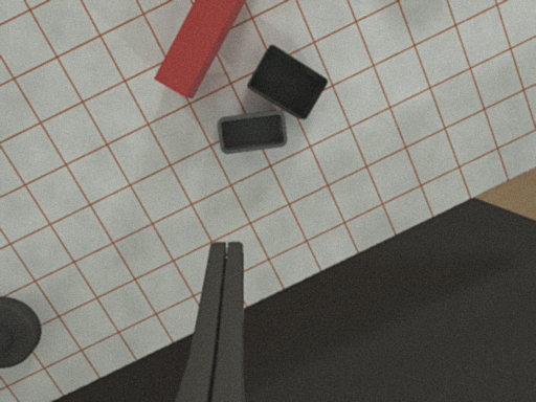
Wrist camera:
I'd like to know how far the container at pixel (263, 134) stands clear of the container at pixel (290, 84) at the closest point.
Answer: 5 mm
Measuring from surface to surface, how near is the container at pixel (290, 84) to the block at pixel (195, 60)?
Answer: 47 mm
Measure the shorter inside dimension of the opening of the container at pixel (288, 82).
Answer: 49 mm
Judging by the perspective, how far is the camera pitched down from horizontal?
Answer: 77°
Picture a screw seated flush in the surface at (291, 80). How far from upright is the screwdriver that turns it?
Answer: 0°
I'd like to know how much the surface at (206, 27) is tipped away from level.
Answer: 0°
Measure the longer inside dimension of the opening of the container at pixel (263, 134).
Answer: 69 mm
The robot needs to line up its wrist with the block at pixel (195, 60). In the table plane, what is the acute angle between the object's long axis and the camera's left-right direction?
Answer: 60°
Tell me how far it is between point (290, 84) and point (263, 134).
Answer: 68 mm
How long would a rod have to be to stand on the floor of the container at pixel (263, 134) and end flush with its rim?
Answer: 34 mm
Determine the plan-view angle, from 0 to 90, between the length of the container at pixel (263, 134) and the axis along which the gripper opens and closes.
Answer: 6°
